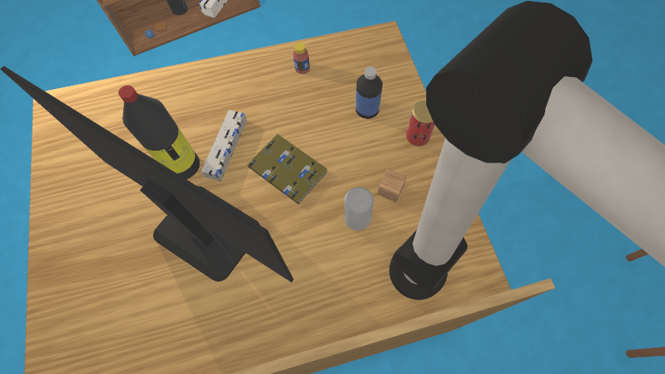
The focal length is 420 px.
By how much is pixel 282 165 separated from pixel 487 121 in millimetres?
787

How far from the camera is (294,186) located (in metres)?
1.065

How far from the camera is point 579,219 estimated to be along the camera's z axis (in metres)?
1.736

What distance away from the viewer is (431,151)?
1112 mm

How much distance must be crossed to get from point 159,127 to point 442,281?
2.301 ft

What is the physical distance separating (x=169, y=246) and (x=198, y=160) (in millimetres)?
231

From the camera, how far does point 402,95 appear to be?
1190mm

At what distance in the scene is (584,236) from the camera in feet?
5.594

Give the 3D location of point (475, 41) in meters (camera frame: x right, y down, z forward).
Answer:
(0.126, -0.128, 0.363)

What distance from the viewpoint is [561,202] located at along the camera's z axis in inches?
69.71

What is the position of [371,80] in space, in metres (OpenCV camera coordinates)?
(0.096, -0.267, 1.039)

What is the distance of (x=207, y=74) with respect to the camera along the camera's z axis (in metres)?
1.237

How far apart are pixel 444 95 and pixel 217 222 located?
0.504 metres

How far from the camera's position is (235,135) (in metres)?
1.115

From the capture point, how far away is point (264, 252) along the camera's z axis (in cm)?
72.0

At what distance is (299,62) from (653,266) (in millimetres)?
1625

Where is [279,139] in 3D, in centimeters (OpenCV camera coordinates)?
(-14.1, -12.5, 112.2)

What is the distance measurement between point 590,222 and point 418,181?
3.630ft
